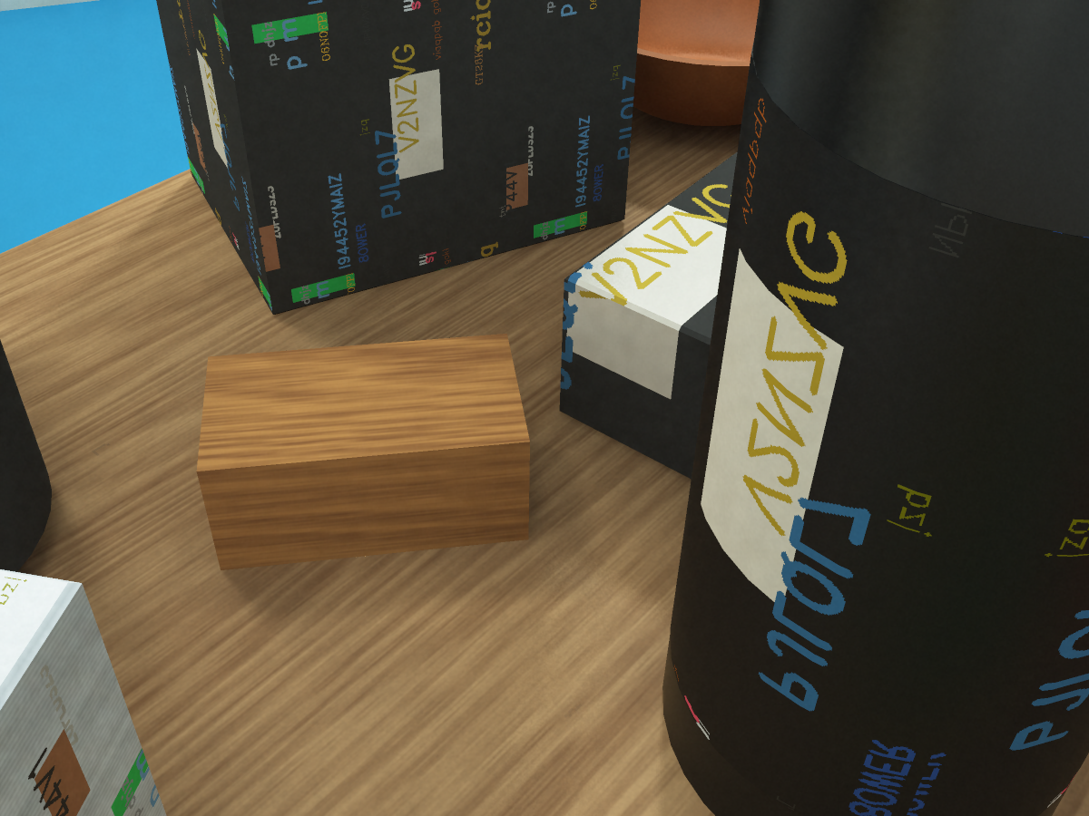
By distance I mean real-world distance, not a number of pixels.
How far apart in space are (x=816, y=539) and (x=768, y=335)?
2.4cm

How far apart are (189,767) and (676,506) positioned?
0.099 metres

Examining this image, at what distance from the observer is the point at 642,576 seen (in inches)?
8.41

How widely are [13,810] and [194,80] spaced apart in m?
0.203

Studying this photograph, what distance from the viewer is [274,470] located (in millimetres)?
199

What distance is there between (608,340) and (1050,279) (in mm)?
130

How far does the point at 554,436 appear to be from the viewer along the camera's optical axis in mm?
242

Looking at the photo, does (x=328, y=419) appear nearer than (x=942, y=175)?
No

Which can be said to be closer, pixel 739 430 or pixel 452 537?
pixel 739 430

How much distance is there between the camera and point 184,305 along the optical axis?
0.898 feet

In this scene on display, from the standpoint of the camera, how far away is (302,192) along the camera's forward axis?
25.5 centimetres

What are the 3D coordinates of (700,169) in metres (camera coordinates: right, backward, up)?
(0.043, -0.326, 0.066)

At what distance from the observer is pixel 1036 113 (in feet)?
0.302

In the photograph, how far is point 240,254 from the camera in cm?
28.5

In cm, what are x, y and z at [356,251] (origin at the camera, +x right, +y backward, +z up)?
(-4.3, -27.1, 3.6)

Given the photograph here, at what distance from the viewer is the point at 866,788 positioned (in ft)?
0.499

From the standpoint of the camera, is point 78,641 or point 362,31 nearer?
point 78,641
